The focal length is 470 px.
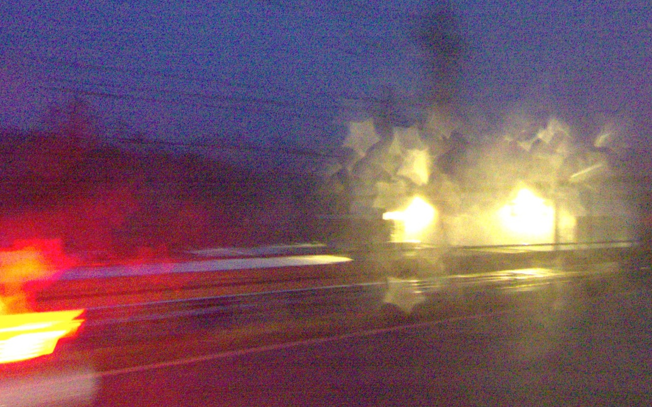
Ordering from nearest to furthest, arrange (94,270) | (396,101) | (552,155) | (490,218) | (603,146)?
(94,270)
(396,101)
(603,146)
(552,155)
(490,218)

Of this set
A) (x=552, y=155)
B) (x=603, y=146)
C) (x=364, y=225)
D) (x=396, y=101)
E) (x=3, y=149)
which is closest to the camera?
(x=3, y=149)

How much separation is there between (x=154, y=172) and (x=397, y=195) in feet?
116

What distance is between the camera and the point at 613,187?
4225cm

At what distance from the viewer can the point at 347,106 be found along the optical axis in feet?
41.7

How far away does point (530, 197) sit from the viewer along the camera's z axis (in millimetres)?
49729

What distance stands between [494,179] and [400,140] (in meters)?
45.9

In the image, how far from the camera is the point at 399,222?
6877 centimetres

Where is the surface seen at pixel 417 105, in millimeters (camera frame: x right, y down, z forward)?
(2040, -2088, 10294)

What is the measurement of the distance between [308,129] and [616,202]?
4062 cm

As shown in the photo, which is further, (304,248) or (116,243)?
(304,248)

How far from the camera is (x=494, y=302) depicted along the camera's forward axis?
24.4 ft

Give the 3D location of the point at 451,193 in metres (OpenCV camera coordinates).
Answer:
(2.91, -0.24, 10.69)

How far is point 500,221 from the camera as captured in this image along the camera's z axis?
53264mm

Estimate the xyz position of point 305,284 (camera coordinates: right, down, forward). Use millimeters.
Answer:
(-264, 1053, 6267)

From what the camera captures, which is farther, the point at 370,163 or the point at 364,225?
the point at 364,225

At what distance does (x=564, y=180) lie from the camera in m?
46.6

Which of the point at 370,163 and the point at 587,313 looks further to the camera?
the point at 370,163

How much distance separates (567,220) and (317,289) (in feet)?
151

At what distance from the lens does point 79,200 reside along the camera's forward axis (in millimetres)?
1997

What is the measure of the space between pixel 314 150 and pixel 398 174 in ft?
194

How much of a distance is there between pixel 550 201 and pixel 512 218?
16.4 ft

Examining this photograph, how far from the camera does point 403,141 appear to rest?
1180 centimetres
